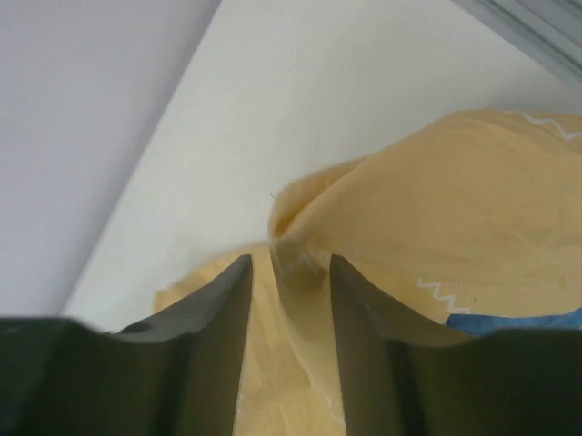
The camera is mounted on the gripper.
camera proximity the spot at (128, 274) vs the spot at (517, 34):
The spot at (517, 34)
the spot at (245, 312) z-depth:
123 mm
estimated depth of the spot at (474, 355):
37 mm
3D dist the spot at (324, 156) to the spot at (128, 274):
478 mm
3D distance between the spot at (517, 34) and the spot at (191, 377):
392 mm
